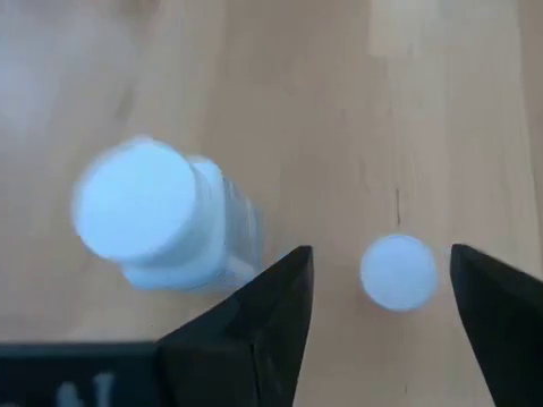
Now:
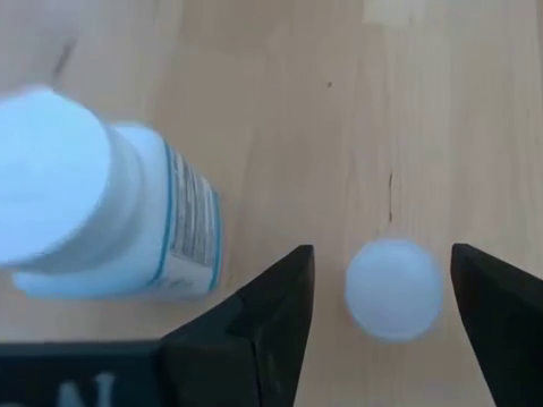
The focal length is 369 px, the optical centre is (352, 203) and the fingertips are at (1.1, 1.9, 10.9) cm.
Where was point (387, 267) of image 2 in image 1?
[394, 257]
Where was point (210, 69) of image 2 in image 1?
[245, 103]
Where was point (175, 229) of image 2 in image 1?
[231, 237]
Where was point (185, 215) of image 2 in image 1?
[237, 227]
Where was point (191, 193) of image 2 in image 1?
[239, 211]
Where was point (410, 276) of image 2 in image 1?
[412, 264]
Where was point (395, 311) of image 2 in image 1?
[400, 291]
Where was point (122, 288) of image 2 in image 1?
[199, 280]
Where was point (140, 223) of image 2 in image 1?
[212, 233]
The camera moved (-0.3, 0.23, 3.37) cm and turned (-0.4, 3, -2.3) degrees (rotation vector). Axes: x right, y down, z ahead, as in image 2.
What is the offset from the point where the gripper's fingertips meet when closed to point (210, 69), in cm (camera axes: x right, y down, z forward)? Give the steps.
Match in image 1: (245, 103)
Lens distortion: small
With the camera's turn undone = (245, 103) rotated by (0.4, -3, 2.3) degrees = (228, 94)
Parallax in y = 94 − 69 = 25 px
Pixels from centre = 94 − 203 = -109 px
Depth = (focal length × move down − pixels from centre × move ahead) / parallax = (369 × 0.23 − (-109) × 3.37) / 25 = (84.87 − (-367.33)) / 25 = 452.2 / 25 = 18.1 cm
Right of the camera = (x − centre x) × depth / focal length = (210 − 352) × 18.1 / 369 = -7.0 cm
Down from the camera = (y − centre y) × depth / focal length = (69 − 203) × 18.1 / 369 = -6.6 cm
From the fingertips = (right, down, depth) − fingertips = (-7.0, -6.6, 18.1) − (1.1, 1.9, 10.9) = (-8.1, -8.5, 7.2) cm
Between the fingers? no
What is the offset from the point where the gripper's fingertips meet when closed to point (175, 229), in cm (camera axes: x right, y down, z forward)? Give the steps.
Match in image 1: (231, 237)
Lens distortion: small
With the camera's turn undone = (231, 237) rotated by (0.4, -3, 2.3) degrees = (208, 230)
Parallax in x = 208 − 175 = 33 px
Pixels from centre = 208 − 352 = -144 px
Depth = (focal length × move right − pixels from centre × move ahead) / parallax = (369 × (-0.3) − (-144) × 3.37) / 33 = (-110.7 − (-485.28)) / 33 = 374.58 / 33 = 11.4 cm
Right of the camera = (x − centre x) × depth / focal length = (175 − 352) × 11.4 / 369 = -5.5 cm
Down from the camera = (y − centre y) × depth / focal length = (229 − 203) × 11.4 / 369 = 0.8 cm
From the fingertips = (right, down, depth) − fingertips = (-5.5, 0.8, 11.4) − (1.1, 1.9, 10.9) = (-6.6, -1.1, 0.5) cm
Between the fingers? no
